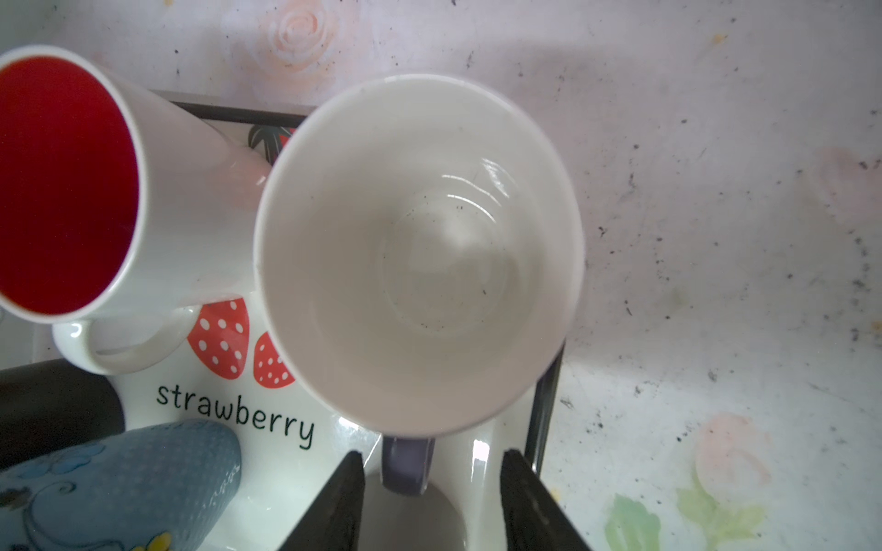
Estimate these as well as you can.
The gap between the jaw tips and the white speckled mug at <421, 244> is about 4 inches.
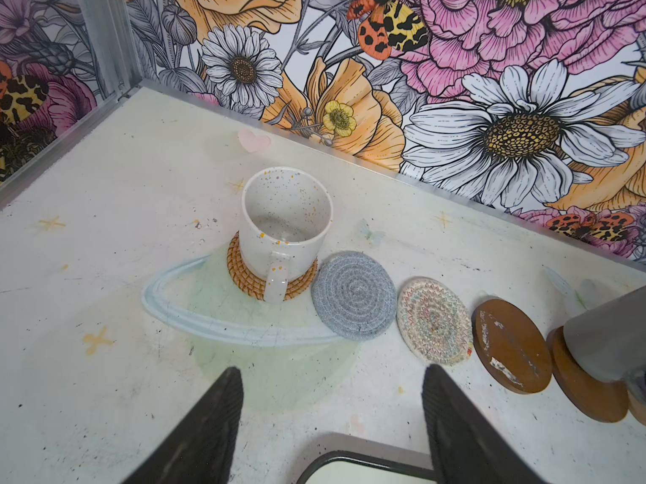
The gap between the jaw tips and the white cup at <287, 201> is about 10 inches.
